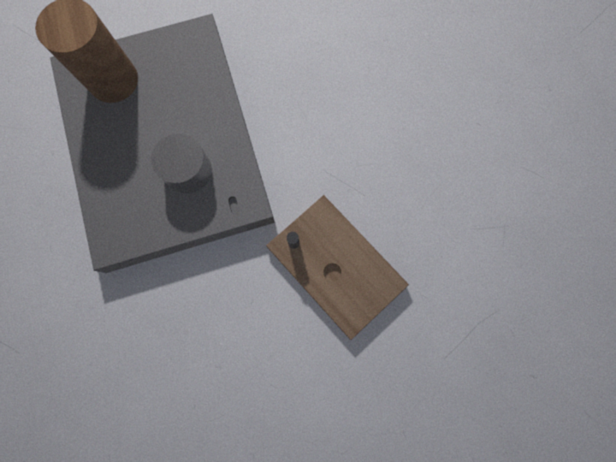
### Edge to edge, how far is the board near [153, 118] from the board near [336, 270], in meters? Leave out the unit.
0.009

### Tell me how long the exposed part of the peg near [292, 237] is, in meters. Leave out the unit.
0.021

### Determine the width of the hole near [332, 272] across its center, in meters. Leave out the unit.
0.012

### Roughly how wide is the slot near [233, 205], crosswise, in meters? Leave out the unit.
0.005

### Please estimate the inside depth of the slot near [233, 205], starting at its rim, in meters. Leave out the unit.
0.004

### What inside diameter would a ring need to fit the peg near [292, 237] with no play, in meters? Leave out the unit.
0.008

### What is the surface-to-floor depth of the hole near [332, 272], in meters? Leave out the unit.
0.004

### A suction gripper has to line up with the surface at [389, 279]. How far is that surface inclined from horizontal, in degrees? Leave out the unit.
0

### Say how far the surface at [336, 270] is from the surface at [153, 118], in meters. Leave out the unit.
0.164

